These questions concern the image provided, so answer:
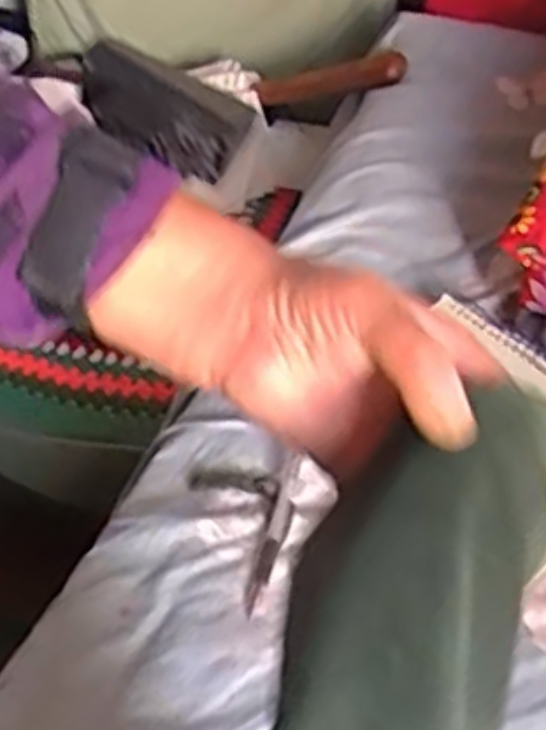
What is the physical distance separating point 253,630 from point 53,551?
2.135ft

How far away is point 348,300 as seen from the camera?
0.355 m

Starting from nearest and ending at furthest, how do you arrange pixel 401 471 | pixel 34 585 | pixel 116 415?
1. pixel 401 471
2. pixel 116 415
3. pixel 34 585

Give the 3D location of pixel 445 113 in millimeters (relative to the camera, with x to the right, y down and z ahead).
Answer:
(161, -236, 967)

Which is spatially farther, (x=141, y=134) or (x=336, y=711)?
(x=141, y=134)

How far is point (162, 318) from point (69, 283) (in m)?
0.037

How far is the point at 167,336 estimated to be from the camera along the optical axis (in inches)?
15.41

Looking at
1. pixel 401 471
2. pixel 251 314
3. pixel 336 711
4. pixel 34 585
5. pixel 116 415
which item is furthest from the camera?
pixel 34 585

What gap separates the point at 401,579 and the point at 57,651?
1.273 feet

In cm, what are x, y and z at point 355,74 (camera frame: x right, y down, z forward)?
(8.5, -30.0, 106.4)

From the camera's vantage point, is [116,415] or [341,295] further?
[116,415]

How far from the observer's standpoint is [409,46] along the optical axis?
103.0 cm

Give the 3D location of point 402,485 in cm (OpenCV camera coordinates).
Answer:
(4.2, 3.8, 33.4)

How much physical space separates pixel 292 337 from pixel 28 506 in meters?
0.978

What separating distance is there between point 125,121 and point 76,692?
1.219ft

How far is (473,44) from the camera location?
101.5 cm

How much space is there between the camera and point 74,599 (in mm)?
670

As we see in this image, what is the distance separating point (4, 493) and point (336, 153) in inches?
24.30

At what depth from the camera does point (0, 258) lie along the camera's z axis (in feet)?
1.221

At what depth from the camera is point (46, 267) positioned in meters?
0.373

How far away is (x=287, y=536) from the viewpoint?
2.233 feet

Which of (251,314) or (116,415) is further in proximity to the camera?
(116,415)

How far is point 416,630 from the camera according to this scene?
30.2 centimetres
